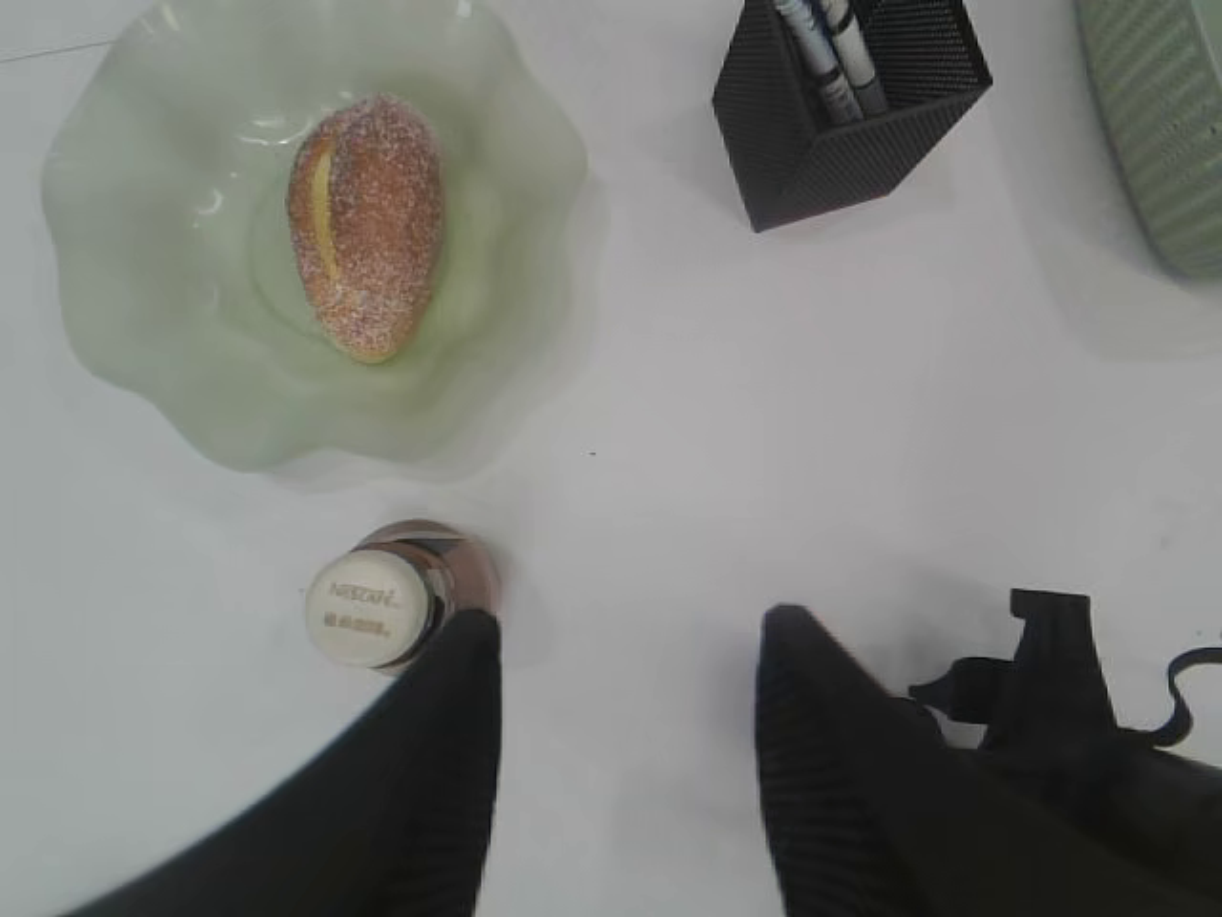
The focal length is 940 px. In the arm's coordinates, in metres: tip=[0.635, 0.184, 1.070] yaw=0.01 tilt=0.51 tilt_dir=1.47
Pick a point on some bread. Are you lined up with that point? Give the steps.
Bread: pixel (367, 201)
Where the gripper would land: (575, 593)
Offset right in the image ~ -0.087 m
Offset up in the image ~ 0.156 m
Image right, in the arm's axes = (cos(yaw), sin(yaw)) = (cos(0.01), sin(0.01)) = (1.000, 0.010)
Image up, in the arm's axes = (-sin(yaw), cos(yaw)) = (-0.010, 1.000)
Move = offset right * image right + offset up * image up = -0.087 * (1.000, 0.010) + 0.156 * (-0.010, 1.000) = (-0.089, 0.155) m
Target = tip + move = (0.635, 0.184) + (-0.089, 0.155) = (0.546, 0.339) m
Distance to move = sqrt((-0.089)**2 + 0.155**2) = 0.179 m
Lined up (within 0.02 m)? 0.179 >= 0.02, so no
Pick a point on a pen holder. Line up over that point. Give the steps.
Pen holder: pixel (799, 163)
Where the gripper would land: (575, 593)
Offset right in the image ~ 0.084 m
Offset up in the image ~ 0.171 m
Image right, in the arm's axes = (cos(yaw), sin(yaw)) = (cos(0.01), sin(0.01)) = (1.000, 0.010)
Image up, in the arm's axes = (-sin(yaw), cos(yaw)) = (-0.010, 1.000)
Move = offset right * image right + offset up * image up = 0.084 * (1.000, 0.010) + 0.171 * (-0.010, 1.000) = (0.082, 0.172) m
Target = tip + move = (0.635, 0.184) + (0.082, 0.172) = (0.717, 0.356) m
Distance to move = sqrt(0.082**2 + 0.172**2) = 0.191 m
Already lined up (within 0.02 m)? 0.191 >= 0.02, so no
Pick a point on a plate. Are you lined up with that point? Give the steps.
Plate: pixel (188, 314)
Where the gripper would land: (575, 593)
Offset right in the image ~ -0.172 m
Offset up in the image ~ 0.120 m
Image right, in the arm's axes = (cos(yaw), sin(yaw)) = (cos(0.01), sin(0.01)) = (1.000, 0.010)
Image up, in the arm's axes = (-sin(yaw), cos(yaw)) = (-0.010, 1.000)
Move = offset right * image right + offset up * image up = -0.172 * (1.000, 0.010) + 0.120 * (-0.010, 1.000) = (-0.173, 0.118) m
Target = tip + move = (0.635, 0.184) + (-0.173, 0.118) = (0.462, 0.302) m
Distance to move = sqrt((-0.173)**2 + 0.118**2) = 0.209 m
Lined up (within 0.02 m)? 0.209 >= 0.02, so no
